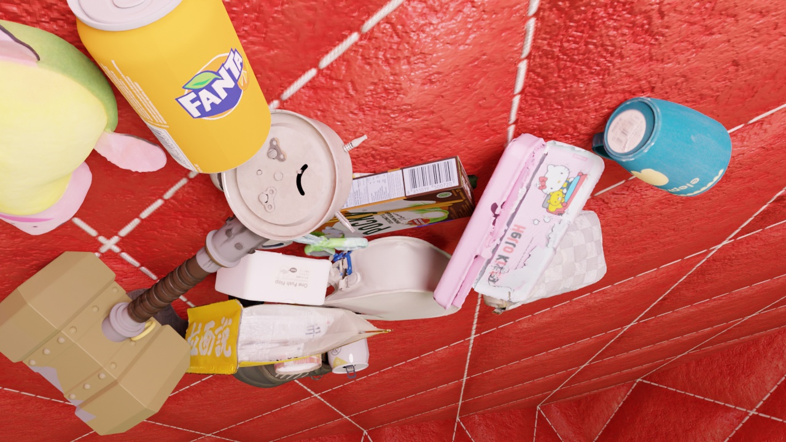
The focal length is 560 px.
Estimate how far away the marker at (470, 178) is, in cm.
60.2
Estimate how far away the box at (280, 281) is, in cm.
64.9
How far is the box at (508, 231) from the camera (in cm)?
60.6
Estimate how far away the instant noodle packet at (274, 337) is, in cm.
71.7
